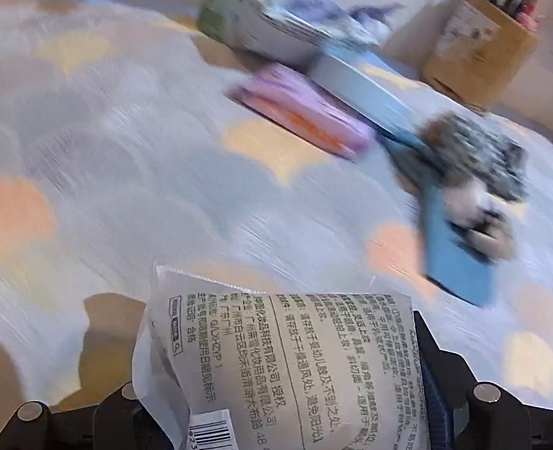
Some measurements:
Need depth of the blanket at (38,119) from the camera. Round it. Spell it out.
fifteen centimetres
depth from camera for pixel (471,337)
Round it. Spell it out.
sixteen centimetres
From the camera, how far is pixel (462,293)? Round it. Spell it out.
seventeen centimetres
Estimate the distance from the camera to pixel (457,278). Round it. Spell it out.
eighteen centimetres
